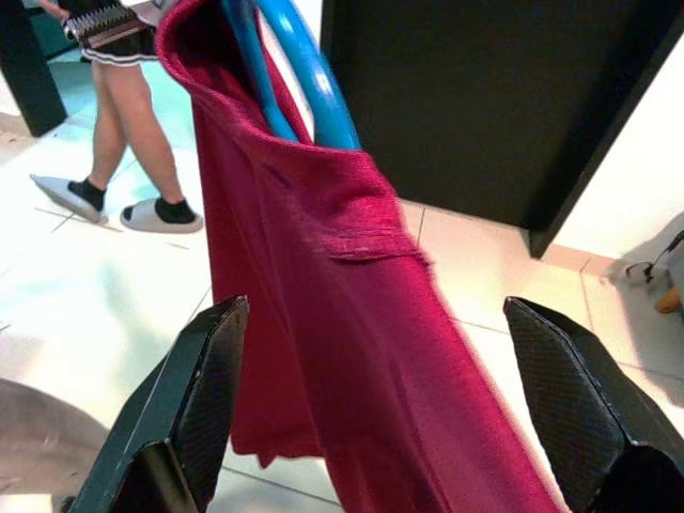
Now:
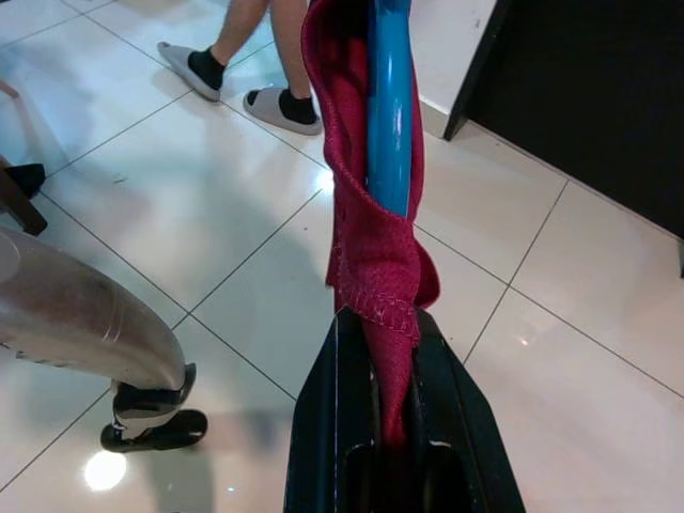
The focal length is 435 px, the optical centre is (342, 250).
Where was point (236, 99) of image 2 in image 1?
[115, 218]
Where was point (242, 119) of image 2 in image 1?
[124, 234]
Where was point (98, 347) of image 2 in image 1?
[41, 454]
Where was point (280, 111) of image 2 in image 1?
[159, 218]
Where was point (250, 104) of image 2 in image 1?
[128, 219]
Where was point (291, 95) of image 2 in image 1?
[165, 202]
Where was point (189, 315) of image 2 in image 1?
hidden
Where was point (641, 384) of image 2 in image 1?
hidden
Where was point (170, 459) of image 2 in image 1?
out of view
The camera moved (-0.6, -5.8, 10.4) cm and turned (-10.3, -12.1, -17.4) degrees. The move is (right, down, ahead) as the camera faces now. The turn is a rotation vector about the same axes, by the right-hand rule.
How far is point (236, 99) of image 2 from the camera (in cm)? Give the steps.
In image 1: (115, 218)
Lens distortion: small
Corrected for the turn = (115, 218) rotated by (10.3, 12.1, 17.4) degrees = (244, 93)
Parallax in x = 244 - 236 = 8 px, too small to triangulate
Depth ≈ 130.8 cm
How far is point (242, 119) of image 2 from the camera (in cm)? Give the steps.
In image 1: (124, 234)
Lens distortion: small
Corrected for the turn = (124, 234) rotated by (10.3, 12.1, 17.4) degrees = (248, 110)
Parallax in y = 110 - 119 = -9 px, too small to triangulate
Depth ≈ 126.7 cm
